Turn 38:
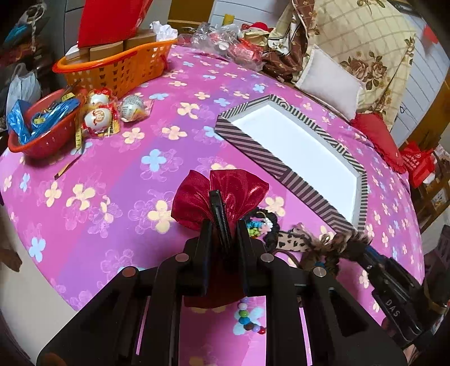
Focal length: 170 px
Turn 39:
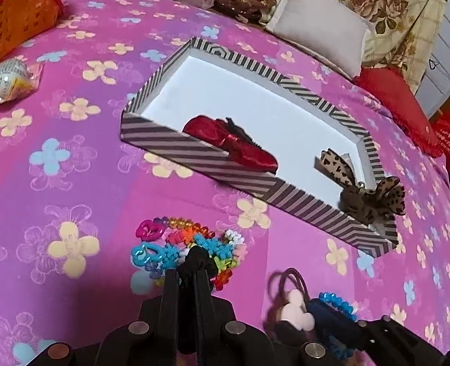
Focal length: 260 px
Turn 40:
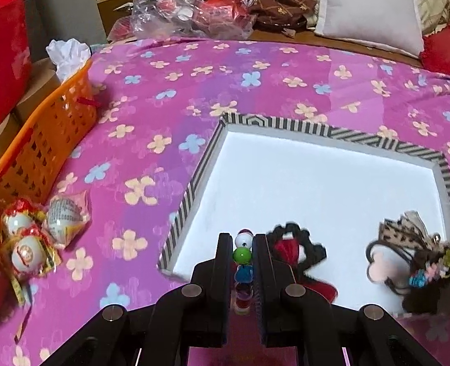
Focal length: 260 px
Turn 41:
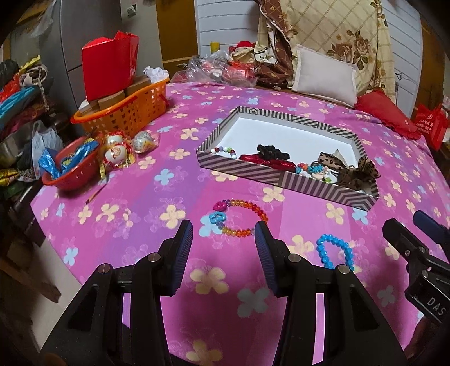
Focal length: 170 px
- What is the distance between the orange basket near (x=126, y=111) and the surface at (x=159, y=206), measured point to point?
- ~280 millimetres
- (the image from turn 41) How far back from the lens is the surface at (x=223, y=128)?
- It's 369 millimetres away.
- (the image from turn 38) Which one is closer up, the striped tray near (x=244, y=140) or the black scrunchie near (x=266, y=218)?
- That's the black scrunchie.
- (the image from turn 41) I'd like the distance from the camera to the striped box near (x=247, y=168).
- Around 270 millimetres.
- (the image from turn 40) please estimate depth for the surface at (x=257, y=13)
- I'd estimate 684 millimetres.
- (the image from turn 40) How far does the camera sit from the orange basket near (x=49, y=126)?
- Looks like 317 millimetres.
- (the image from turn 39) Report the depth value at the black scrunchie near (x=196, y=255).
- The black scrunchie near (x=196, y=255) sits about 125 millimetres away.
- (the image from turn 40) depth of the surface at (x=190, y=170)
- That's 332 millimetres.
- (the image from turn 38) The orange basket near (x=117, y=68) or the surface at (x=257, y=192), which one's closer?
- The surface at (x=257, y=192) is in front.
